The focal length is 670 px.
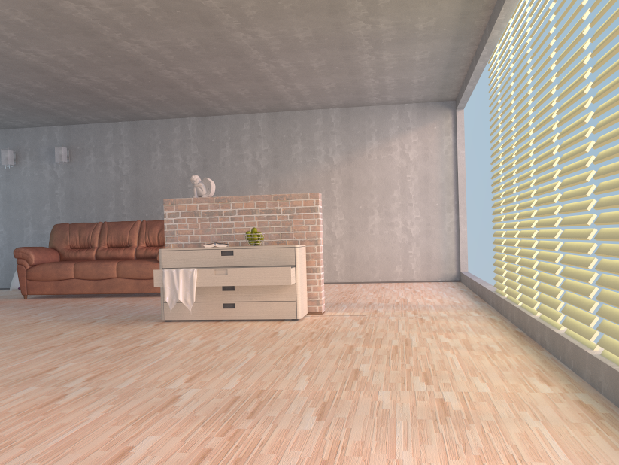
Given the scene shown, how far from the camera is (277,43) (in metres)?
6.19

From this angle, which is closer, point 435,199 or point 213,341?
point 213,341

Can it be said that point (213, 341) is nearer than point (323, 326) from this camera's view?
Yes

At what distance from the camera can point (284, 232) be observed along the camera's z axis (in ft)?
19.1

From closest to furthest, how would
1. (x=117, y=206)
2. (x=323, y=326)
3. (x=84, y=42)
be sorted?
(x=323, y=326) < (x=84, y=42) < (x=117, y=206)

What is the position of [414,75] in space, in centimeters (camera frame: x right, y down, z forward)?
(118, -178, 767)

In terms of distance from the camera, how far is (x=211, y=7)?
5.17 metres

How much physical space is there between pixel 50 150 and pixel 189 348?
6.98 m

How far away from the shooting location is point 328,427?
236 cm

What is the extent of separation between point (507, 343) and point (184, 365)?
1.93m

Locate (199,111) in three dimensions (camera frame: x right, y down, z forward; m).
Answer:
(-1.54, -1.69, 9.31)

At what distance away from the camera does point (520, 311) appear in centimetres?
461

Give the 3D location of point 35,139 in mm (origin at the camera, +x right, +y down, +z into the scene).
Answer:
(-4182, -1420, 10049)

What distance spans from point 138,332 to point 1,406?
7.19ft

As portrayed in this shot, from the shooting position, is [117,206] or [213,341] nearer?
[213,341]

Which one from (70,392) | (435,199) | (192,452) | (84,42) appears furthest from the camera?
(435,199)

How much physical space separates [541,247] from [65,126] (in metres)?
8.04

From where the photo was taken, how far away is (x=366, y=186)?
9375 mm

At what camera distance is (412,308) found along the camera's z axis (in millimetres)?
6039

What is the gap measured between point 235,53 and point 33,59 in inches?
76.6

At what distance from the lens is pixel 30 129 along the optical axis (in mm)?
10065

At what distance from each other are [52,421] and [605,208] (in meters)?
2.34

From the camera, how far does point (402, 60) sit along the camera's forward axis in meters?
6.99
